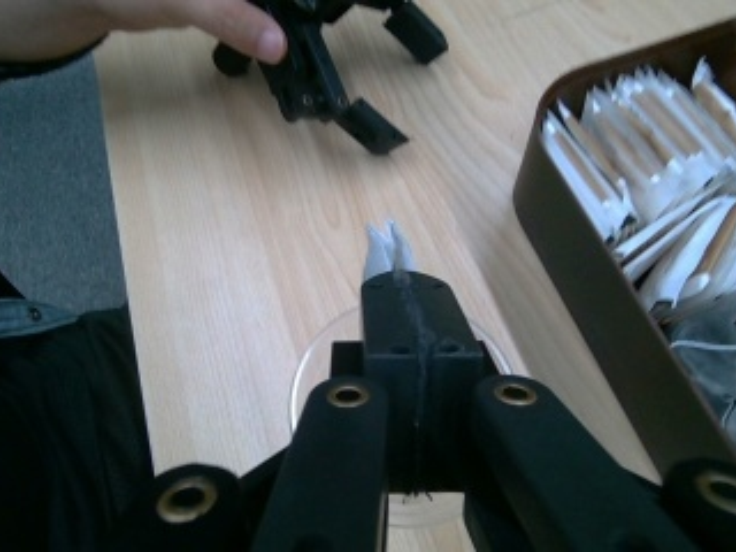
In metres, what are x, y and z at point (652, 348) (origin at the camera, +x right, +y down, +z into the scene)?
(0.110, 0.028, 0.195)

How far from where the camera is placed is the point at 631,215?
0.733 ft

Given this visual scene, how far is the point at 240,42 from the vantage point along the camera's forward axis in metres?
0.25

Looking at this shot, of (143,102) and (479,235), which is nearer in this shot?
(479,235)

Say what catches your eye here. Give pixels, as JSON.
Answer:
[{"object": "small white sachet", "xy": [387, 247]}]

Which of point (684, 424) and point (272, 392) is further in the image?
point (272, 392)

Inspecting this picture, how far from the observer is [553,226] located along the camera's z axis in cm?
24.3

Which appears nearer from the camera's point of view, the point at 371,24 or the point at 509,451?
the point at 509,451

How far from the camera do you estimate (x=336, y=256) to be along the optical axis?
0.922 feet

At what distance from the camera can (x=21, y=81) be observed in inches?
50.55

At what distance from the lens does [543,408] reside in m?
0.07

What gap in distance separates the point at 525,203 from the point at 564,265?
0.137ft

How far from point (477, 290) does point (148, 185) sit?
0.21 metres

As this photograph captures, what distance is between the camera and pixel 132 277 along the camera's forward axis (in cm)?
28.4

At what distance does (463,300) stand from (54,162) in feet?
4.04

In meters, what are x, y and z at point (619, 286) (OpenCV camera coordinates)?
(0.102, 0.004, 0.203)

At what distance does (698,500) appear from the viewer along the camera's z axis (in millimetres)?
55

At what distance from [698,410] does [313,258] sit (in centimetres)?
18.9
